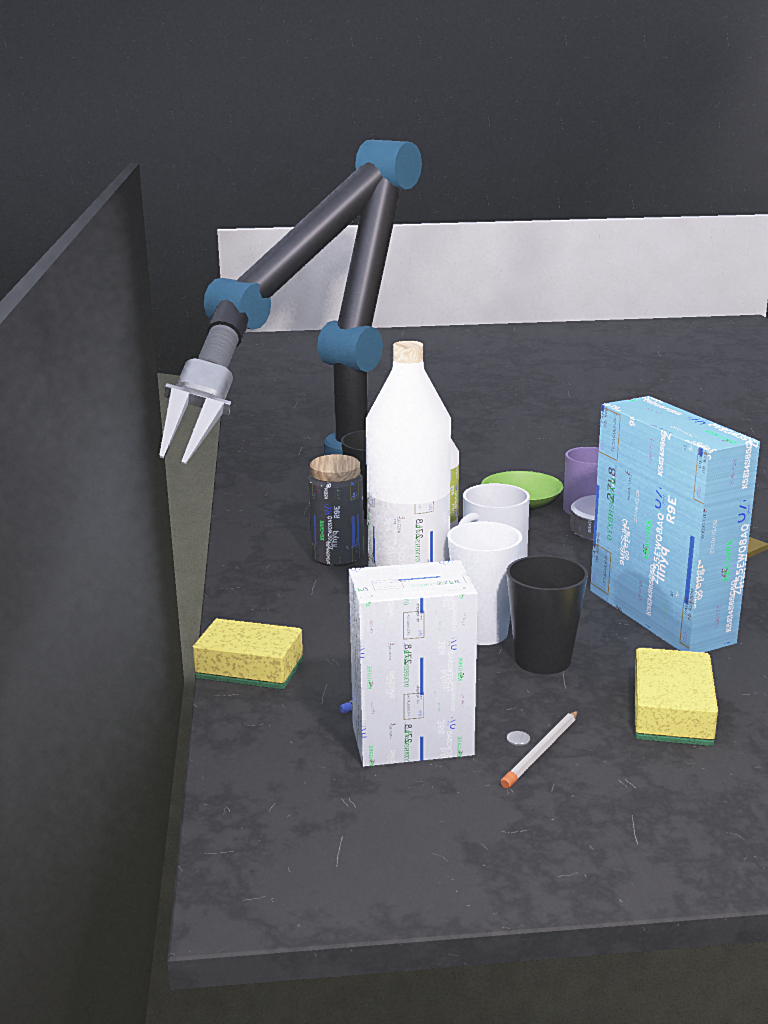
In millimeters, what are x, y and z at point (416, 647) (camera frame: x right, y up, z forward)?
(28, -116, 1015)

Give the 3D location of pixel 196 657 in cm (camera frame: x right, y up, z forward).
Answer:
(-18.8, -14.6, 118.8)

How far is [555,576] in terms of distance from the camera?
4.014 ft

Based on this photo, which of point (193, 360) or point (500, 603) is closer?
point (500, 603)

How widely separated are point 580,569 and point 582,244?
4.948 ft

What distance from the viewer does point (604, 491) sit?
1.31 m

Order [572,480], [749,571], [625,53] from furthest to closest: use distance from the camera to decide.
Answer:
[625,53] > [572,480] > [749,571]

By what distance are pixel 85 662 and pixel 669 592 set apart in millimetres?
733

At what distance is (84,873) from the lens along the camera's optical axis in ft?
4.66

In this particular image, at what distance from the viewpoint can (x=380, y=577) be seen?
3.392ft

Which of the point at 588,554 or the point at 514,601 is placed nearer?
the point at 514,601

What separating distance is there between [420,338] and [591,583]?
121.0cm

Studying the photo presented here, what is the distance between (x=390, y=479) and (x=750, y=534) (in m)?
0.56

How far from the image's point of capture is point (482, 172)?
447.8cm

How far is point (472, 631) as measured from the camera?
101.8 centimetres

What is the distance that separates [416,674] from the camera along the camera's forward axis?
1.02 m

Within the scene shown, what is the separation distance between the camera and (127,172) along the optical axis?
2.27 metres
